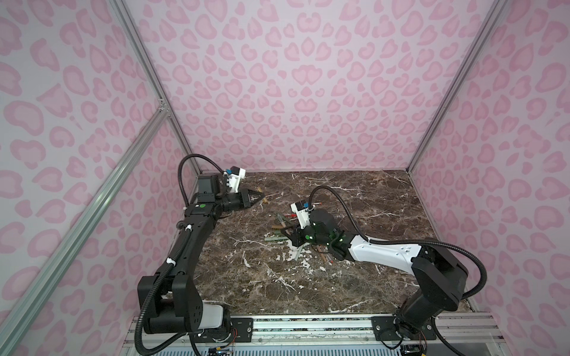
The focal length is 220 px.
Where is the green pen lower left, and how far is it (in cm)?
(272, 238), 96.3 cm
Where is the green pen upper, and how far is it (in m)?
(295, 224), 0.754 m
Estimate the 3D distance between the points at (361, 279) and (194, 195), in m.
0.677
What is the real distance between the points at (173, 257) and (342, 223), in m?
0.730
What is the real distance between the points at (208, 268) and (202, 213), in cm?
41.4
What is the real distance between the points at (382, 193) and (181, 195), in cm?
91.4
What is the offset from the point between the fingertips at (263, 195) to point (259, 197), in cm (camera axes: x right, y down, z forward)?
-1.0, 0.8, -2.1
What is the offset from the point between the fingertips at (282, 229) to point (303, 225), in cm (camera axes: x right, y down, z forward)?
7.5, -2.8, -7.4
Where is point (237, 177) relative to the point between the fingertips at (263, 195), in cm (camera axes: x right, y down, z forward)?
-7.9, -6.2, -4.9
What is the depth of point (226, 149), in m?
1.163
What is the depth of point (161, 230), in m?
0.958
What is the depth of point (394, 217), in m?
1.037
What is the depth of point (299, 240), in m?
0.732
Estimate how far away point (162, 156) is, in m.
0.966
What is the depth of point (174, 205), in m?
1.056
